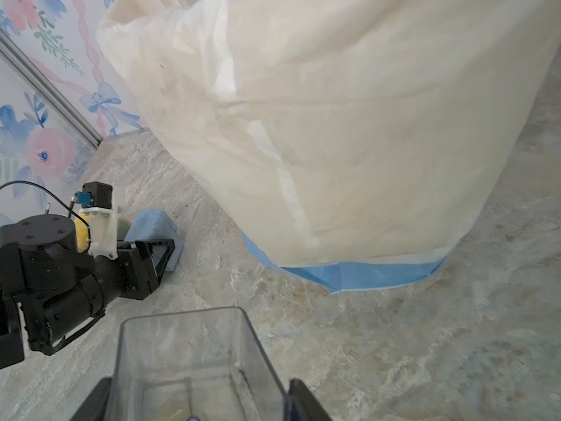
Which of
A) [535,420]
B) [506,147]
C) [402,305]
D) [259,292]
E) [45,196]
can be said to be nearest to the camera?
[506,147]

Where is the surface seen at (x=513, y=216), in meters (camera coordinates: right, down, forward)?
(0.225, 0.008, 0.365)

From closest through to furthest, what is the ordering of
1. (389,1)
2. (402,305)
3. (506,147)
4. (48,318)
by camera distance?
(389,1) < (506,147) < (48,318) < (402,305)

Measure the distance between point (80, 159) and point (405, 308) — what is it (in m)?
0.87

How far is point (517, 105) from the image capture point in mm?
174

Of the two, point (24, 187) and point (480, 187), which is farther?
point (24, 187)

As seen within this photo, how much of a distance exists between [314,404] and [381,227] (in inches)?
6.17

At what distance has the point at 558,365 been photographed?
0.952 ft

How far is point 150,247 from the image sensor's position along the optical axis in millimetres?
369

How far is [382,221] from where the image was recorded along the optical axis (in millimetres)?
216

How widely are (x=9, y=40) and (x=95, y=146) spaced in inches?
11.93

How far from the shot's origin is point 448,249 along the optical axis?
0.905 feet

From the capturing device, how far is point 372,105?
0.14 metres

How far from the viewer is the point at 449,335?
12.45 inches

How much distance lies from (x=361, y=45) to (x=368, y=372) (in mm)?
286

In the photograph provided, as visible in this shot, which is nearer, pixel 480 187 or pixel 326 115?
pixel 326 115

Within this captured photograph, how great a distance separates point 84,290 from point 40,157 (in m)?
0.61

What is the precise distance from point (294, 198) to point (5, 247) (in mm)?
255

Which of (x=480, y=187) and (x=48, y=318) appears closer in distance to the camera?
(x=480, y=187)

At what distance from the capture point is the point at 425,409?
288 millimetres

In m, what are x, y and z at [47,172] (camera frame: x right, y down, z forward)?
(-0.631, -0.100, 0.679)

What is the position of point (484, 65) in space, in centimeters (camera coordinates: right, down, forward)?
(7.6, -5.2, 14.2)

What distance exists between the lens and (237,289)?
400 mm
